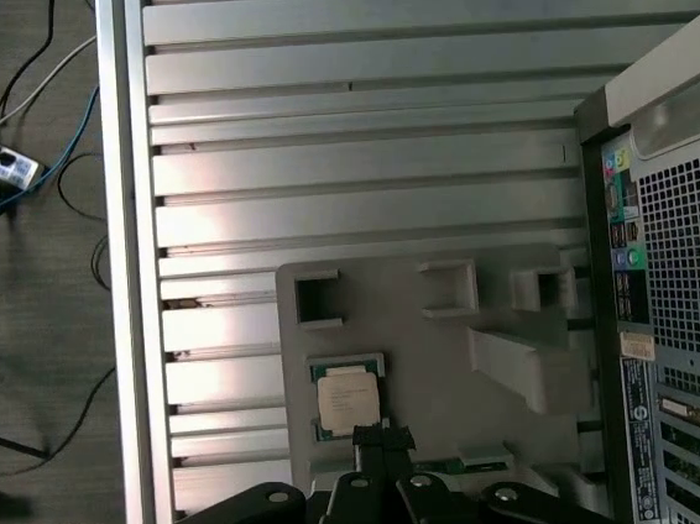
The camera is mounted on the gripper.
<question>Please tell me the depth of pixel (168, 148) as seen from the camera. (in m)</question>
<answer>Roughly 0.381 metres.</answer>
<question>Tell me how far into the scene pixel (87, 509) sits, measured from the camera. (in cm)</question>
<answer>That's 116.1 centimetres.</answer>
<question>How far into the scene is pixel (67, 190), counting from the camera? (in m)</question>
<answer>It's 1.181 metres away.</answer>
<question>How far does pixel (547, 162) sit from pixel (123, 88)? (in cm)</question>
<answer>Approximately 33.5 centimetres.</answer>
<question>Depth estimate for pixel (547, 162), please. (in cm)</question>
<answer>About 38.0 centimetres.</answer>
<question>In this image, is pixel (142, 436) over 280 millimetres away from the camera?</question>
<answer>Yes.</answer>
